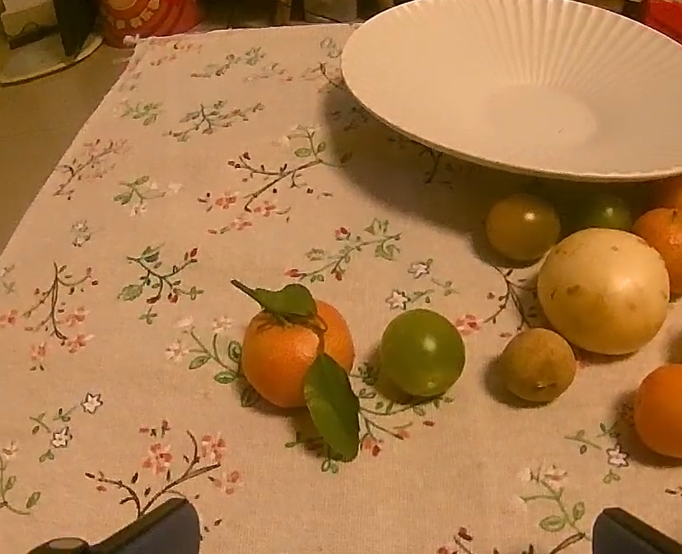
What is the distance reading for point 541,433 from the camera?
0.197 m

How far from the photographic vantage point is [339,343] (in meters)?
0.201

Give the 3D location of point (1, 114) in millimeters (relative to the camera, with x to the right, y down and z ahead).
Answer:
(-764, -388, 1199)

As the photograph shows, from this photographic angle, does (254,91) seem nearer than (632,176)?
No

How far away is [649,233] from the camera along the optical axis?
23.0 cm

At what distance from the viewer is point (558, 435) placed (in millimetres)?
196

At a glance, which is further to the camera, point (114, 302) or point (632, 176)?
point (114, 302)

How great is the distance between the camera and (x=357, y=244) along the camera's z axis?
0.270m

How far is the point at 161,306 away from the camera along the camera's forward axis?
253 mm

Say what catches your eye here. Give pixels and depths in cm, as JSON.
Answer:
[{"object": "tablecloth", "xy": [151, 266], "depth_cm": 26.9}, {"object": "leafy mandarin", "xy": [296, 353], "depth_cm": 19.6}, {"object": "ribbed plate", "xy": [539, 93], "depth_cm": 34.4}, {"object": "lime", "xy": [422, 353], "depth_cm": 20.1}]

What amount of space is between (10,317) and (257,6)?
1.165 meters

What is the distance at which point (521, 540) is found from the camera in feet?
0.561

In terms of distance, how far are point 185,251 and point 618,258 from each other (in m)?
0.182

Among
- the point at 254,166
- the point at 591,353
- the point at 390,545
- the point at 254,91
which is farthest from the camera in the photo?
the point at 254,91

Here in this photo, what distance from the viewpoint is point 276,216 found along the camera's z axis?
0.943 ft

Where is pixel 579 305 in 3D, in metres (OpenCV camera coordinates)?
(0.084, 0.009, 0.206)

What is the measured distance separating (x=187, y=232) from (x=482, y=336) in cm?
14.3

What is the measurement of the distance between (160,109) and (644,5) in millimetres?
1078
